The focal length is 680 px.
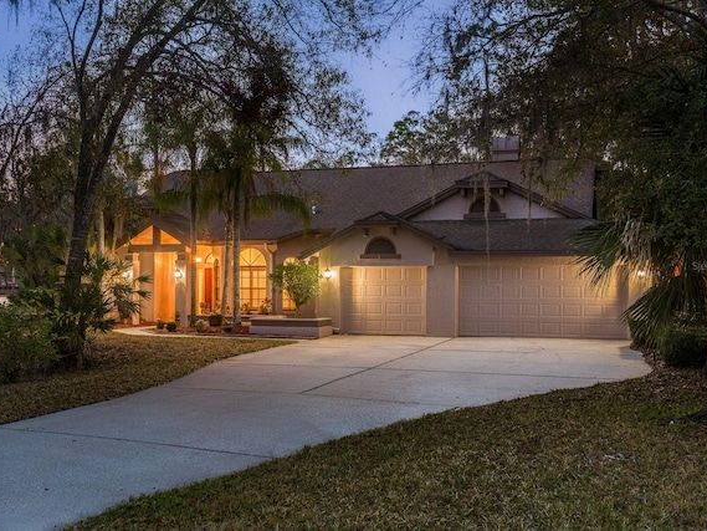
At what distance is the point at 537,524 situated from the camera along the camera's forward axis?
427 cm

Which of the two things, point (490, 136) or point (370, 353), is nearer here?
point (490, 136)

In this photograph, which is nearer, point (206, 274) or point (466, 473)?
point (466, 473)

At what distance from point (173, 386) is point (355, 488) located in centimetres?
597

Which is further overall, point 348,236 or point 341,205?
point 341,205

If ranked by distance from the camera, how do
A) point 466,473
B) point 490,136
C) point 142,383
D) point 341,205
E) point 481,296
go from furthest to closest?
point 341,205
point 481,296
point 142,383
point 490,136
point 466,473

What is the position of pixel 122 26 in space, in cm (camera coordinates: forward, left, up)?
(1153, 394, 407)

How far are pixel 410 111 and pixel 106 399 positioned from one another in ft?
19.1

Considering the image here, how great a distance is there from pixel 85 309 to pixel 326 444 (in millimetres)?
6940

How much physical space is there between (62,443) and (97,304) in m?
5.58

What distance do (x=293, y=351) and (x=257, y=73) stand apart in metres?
6.31

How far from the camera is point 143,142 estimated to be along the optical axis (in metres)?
13.3

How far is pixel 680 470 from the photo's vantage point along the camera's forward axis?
5.24 metres

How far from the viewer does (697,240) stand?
6.72m

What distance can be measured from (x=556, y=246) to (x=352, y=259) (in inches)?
205

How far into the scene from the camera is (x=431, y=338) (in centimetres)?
1741

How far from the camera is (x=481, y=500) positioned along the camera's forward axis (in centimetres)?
468

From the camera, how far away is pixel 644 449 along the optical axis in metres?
5.82

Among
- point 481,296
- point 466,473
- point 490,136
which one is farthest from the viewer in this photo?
point 481,296

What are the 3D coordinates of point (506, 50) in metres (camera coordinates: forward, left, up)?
(9.30, -2.08, 2.93)

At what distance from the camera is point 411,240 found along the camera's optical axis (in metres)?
17.8

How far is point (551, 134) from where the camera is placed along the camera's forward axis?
9196 mm

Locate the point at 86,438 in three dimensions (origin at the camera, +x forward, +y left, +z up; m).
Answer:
(6.93, 2.74, -1.77)
